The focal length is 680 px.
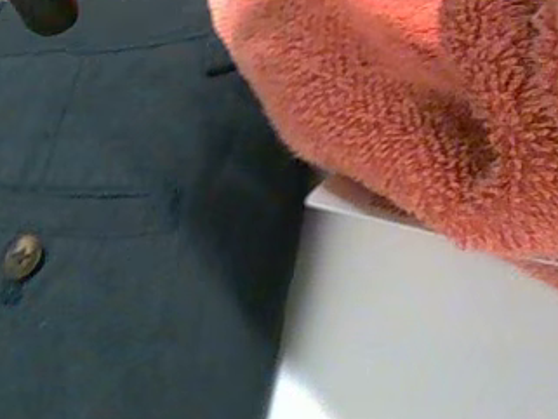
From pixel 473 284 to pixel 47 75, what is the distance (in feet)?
0.612

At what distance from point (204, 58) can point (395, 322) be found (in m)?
0.120

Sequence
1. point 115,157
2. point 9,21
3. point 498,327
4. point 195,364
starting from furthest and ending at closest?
point 9,21, point 115,157, point 195,364, point 498,327

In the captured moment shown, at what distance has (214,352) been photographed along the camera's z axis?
0.577ft

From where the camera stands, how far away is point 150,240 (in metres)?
0.207

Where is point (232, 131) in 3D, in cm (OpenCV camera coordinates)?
(-1.5, -2.4, 21.1)

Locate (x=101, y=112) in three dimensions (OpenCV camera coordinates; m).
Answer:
(-0.063, -0.035, 0.243)

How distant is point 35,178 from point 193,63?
0.070 m

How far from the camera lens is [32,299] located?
0.730 ft

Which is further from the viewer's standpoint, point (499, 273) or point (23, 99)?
point (23, 99)

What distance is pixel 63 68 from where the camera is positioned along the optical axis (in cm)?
26.1

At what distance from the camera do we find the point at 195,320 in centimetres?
18.4

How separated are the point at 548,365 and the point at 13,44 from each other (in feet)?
0.790

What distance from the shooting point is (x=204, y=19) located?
240 millimetres

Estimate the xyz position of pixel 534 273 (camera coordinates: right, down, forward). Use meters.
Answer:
(0.052, 0.013, 0.138)

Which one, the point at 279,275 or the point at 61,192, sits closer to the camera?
the point at 279,275

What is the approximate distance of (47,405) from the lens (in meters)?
0.196

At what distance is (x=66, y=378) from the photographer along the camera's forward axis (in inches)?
7.79

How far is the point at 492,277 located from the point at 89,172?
5.61 inches

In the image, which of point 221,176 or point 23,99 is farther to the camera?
point 23,99

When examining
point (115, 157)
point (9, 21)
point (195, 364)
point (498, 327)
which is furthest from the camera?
point (9, 21)

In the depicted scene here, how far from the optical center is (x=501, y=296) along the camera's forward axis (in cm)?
14.5

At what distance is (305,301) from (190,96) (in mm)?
90
